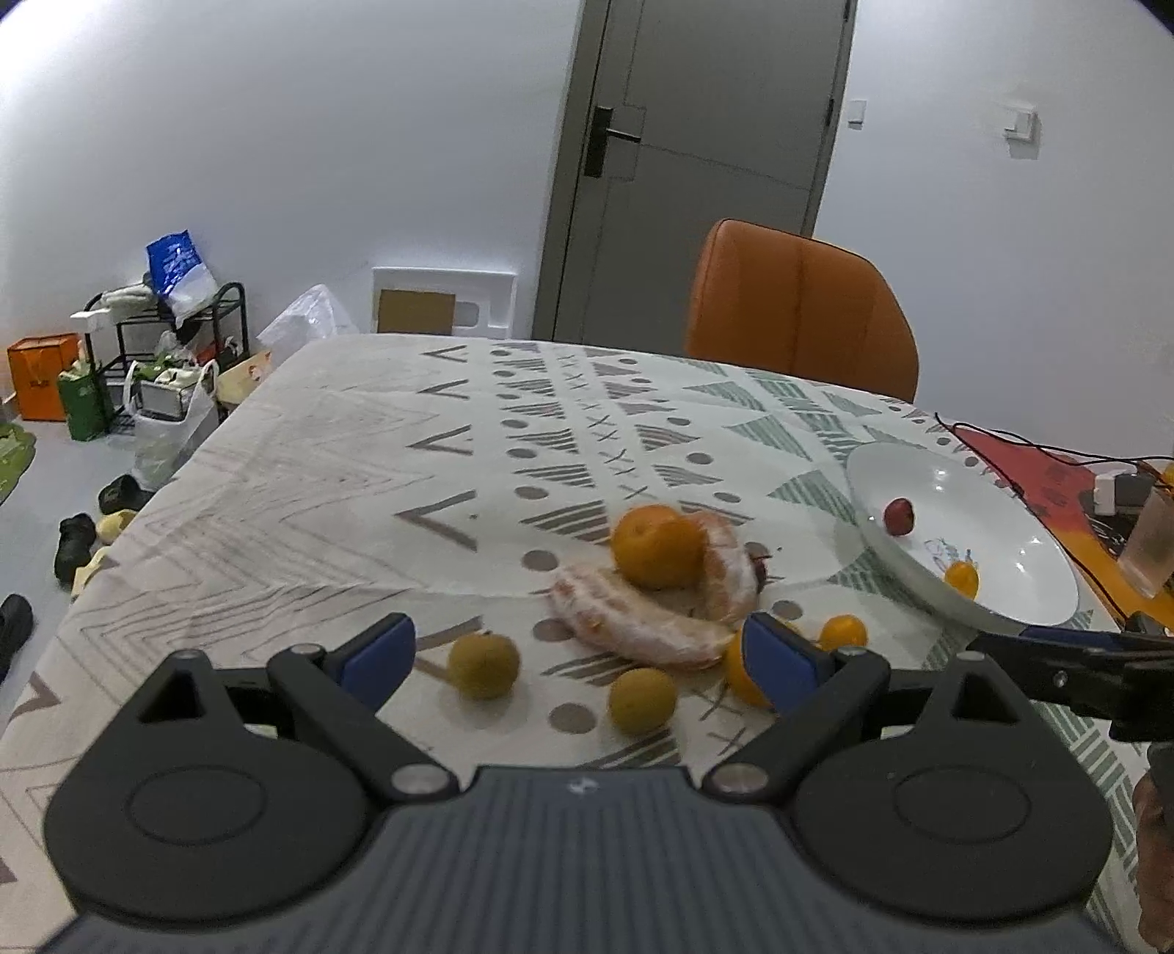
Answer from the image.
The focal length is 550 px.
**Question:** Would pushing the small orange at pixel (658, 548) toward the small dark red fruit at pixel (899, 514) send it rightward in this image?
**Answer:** Yes.

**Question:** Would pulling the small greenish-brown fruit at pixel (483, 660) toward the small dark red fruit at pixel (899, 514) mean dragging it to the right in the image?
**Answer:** Yes.

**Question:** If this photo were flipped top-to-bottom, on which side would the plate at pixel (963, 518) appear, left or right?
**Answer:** Right.

